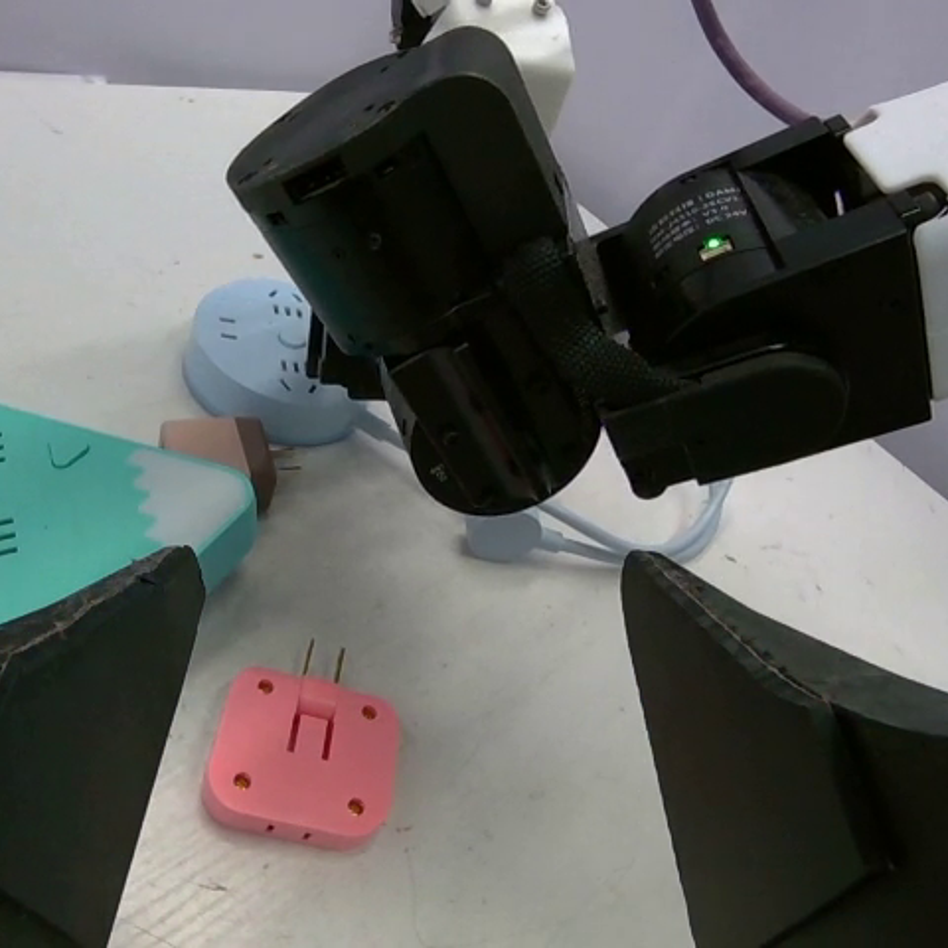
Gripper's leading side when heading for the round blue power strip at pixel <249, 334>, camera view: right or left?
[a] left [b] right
a
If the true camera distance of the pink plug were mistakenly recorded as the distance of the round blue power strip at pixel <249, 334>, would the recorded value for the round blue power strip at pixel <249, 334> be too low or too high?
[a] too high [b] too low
b
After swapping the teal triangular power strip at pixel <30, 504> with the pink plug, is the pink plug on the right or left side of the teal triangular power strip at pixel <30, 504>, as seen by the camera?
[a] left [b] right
a
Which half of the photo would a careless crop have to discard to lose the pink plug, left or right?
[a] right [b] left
b
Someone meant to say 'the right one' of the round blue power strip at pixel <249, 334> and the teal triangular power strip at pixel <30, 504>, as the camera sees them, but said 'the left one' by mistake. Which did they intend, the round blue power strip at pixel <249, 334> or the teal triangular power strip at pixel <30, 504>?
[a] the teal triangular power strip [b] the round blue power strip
b
